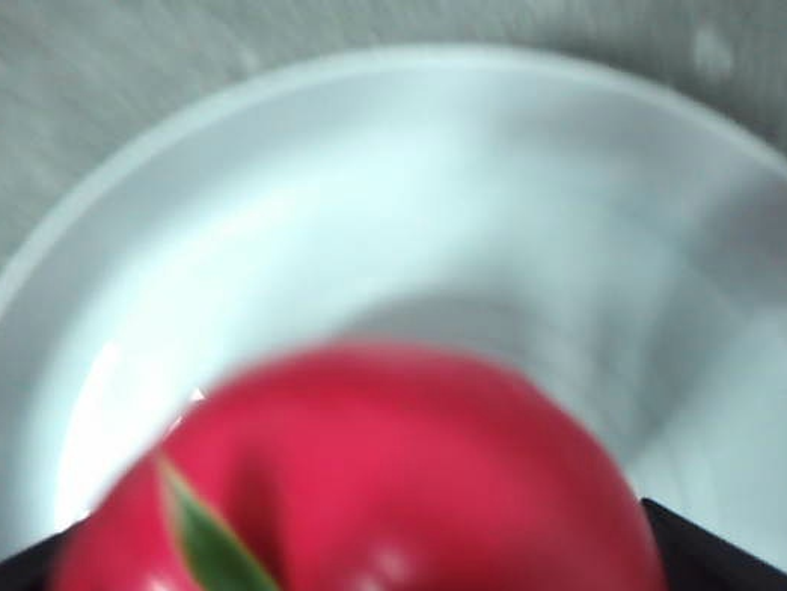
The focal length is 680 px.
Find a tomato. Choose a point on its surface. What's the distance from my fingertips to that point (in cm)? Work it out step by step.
Where the fingertips would meet: pixel (385, 523), depth ~ 12.3 cm
Tomato: pixel (450, 538), depth ~ 6.9 cm
Forward = object depth - fingertip depth = 6.9 - 12.3 = -5.4 cm
Right of the fingertips ~ 0.6 cm
Down from the fingertips ~ -1.1 cm
Straight-line distance = sqrt(forward**2 + right**2 + down**2) = sqrt((-5.4)**2 + 0.6**2 + (-1.1)**2) = 5.5 cm
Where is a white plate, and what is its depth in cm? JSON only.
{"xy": [543, 211], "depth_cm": 12.8}
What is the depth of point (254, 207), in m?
0.127
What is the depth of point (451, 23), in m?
0.131
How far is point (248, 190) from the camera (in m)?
0.125
